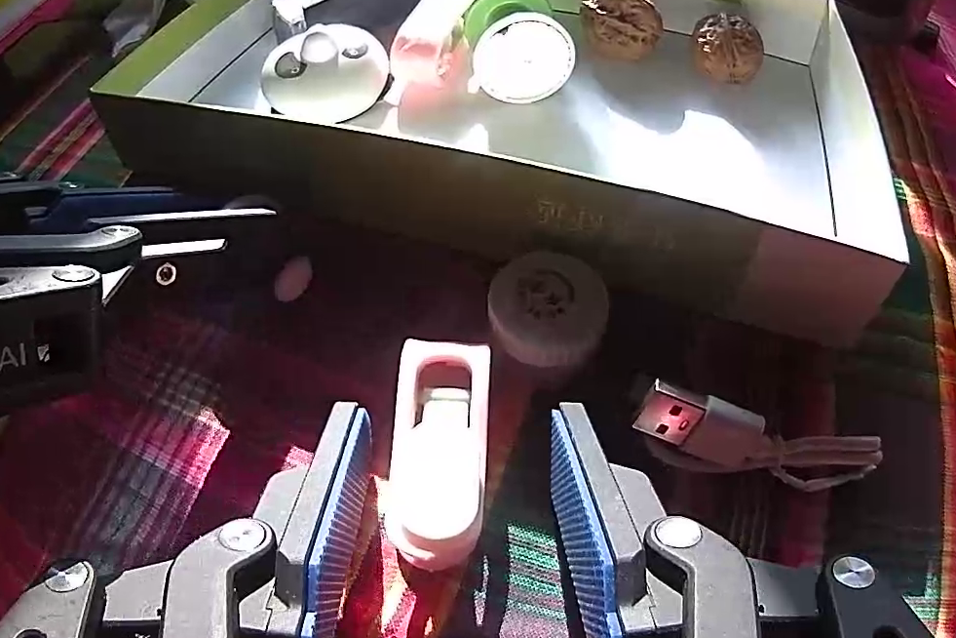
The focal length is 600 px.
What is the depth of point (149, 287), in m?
0.111
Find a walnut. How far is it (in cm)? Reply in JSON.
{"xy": [621, 21], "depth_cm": 20.0}
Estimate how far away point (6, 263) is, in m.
0.082
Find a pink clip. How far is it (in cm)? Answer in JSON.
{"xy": [432, 501], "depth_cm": 9.9}
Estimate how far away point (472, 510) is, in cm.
9.8
